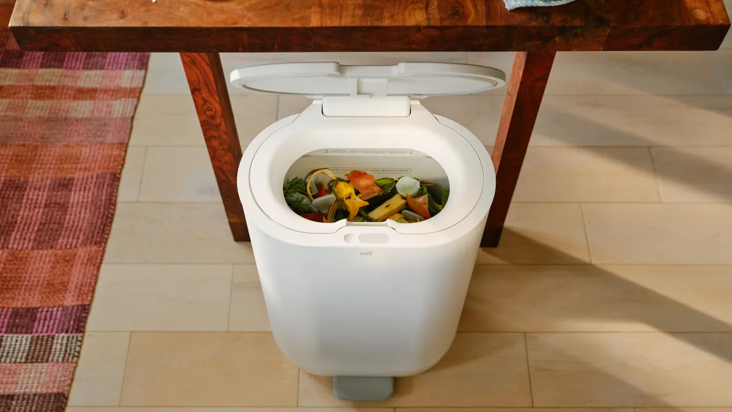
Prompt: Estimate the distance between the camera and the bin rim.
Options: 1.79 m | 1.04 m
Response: 1.79 m

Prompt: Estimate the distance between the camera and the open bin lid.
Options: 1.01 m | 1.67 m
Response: 1.67 m

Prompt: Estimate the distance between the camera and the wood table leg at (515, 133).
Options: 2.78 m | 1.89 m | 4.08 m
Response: 1.89 m

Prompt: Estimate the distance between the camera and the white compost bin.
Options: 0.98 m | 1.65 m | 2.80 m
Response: 1.65 m

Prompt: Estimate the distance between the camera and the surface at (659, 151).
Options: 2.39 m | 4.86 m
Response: 2.39 m

